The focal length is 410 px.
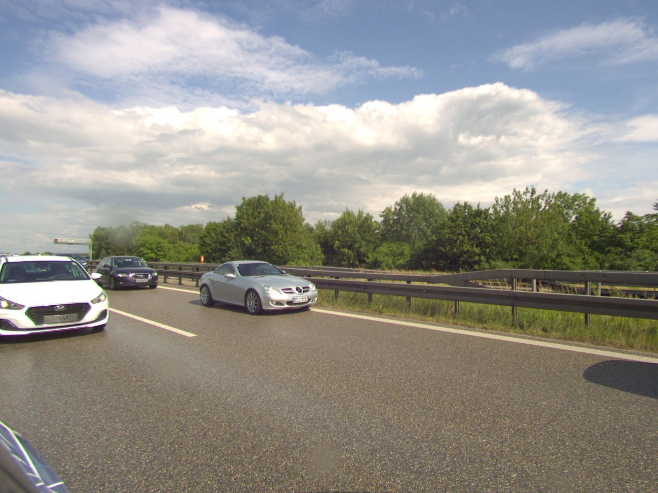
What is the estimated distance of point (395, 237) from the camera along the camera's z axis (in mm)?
47836

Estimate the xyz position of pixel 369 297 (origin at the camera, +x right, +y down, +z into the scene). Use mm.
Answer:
(1103, 1336, 11018)

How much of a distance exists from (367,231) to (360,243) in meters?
2.19

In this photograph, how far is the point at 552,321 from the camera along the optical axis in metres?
8.02

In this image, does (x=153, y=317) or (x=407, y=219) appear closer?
(x=153, y=317)

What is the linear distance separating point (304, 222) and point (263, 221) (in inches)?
266

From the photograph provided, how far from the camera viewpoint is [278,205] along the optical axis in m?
59.2

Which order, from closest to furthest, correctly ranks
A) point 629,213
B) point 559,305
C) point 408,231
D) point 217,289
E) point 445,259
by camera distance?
point 559,305 < point 217,289 < point 629,213 < point 445,259 < point 408,231

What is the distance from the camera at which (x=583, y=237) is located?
33059mm

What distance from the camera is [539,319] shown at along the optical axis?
7.72 meters

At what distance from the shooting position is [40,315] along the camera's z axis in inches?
295

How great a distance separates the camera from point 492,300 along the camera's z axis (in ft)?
26.7

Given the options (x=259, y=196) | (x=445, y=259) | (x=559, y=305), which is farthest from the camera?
(x=259, y=196)

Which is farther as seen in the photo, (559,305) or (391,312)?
(391,312)

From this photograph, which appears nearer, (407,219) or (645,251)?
(645,251)

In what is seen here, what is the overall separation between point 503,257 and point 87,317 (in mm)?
33992

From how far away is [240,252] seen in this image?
6580cm

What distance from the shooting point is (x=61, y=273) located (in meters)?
9.71

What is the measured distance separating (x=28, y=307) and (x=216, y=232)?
63.8m

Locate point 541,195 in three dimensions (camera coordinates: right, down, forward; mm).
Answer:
(17910, -4190, 33762)

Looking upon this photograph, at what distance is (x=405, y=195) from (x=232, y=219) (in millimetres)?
32627

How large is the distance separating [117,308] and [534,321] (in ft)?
35.5

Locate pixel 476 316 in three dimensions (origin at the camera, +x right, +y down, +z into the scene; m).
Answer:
(3.18, 1.46, 8.74)
